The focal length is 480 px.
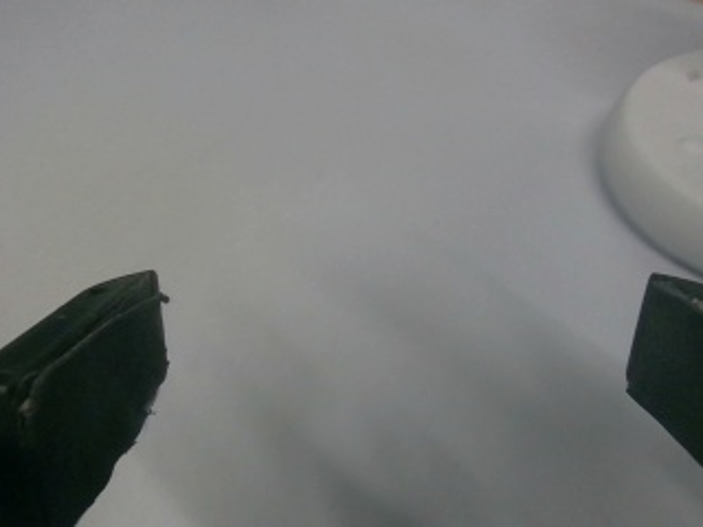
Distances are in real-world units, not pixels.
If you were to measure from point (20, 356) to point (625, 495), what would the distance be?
145 millimetres

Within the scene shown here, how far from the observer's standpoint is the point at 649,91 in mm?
188

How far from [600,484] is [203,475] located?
0.368 ft

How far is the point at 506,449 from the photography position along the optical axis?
0.14 meters

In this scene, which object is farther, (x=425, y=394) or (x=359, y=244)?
(x=359, y=244)

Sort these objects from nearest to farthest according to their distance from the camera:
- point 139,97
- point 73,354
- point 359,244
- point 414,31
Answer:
point 73,354 → point 359,244 → point 139,97 → point 414,31

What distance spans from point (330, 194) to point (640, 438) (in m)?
0.14

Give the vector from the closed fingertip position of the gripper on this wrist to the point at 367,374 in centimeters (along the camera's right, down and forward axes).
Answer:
(-0.2, 2.7, 4.2)

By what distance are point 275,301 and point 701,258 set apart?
14.7cm

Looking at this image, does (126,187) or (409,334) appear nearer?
(409,334)

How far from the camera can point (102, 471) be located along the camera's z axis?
2.68 inches

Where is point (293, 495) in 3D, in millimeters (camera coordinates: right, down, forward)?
(-16, 65, 134)

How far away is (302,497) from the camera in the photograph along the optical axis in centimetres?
13.3

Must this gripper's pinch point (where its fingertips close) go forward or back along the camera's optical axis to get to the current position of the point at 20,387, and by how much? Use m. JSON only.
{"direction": "back", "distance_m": 0.057}

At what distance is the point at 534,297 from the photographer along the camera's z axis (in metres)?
0.17

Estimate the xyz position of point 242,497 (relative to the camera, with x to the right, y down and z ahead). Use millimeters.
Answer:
(-31, 66, 134)

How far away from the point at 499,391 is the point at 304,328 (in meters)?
0.07

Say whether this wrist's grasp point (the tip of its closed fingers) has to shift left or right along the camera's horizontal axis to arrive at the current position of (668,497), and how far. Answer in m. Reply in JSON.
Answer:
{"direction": "right", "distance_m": 0.078}

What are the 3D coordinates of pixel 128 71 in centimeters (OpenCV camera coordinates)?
(-13.0, -11.2, 27.6)

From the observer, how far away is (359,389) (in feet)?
0.50

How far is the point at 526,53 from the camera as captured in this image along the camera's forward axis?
0.856 ft

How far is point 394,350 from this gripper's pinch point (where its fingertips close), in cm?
5.2

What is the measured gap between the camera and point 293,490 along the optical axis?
135mm

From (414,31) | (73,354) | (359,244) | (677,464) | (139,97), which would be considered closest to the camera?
(73,354)

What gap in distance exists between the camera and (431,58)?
0.865 feet

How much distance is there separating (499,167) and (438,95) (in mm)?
60

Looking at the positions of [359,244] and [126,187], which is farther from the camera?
[126,187]
